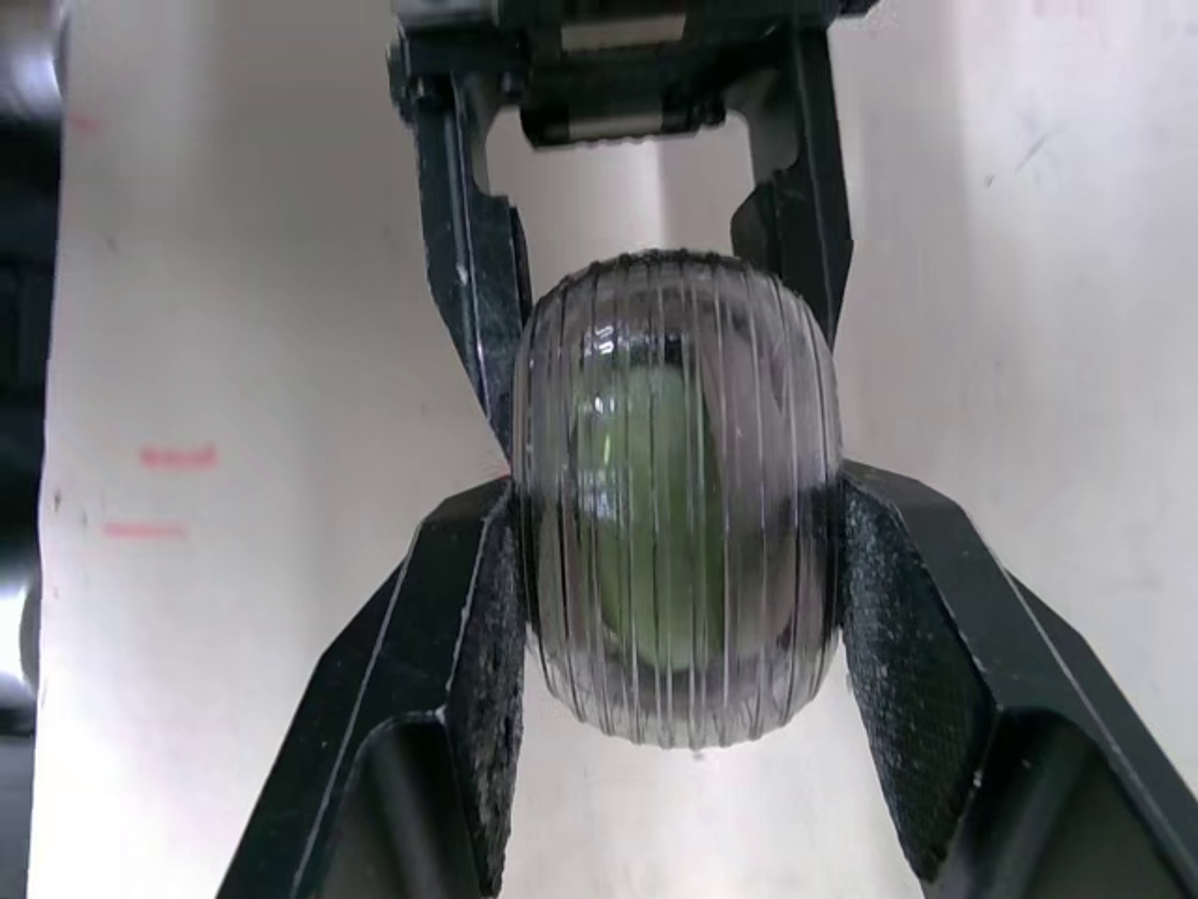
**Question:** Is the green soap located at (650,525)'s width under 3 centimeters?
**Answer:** yes

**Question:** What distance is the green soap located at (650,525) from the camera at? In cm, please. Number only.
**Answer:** 8.4

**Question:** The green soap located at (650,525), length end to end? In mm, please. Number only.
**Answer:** 35

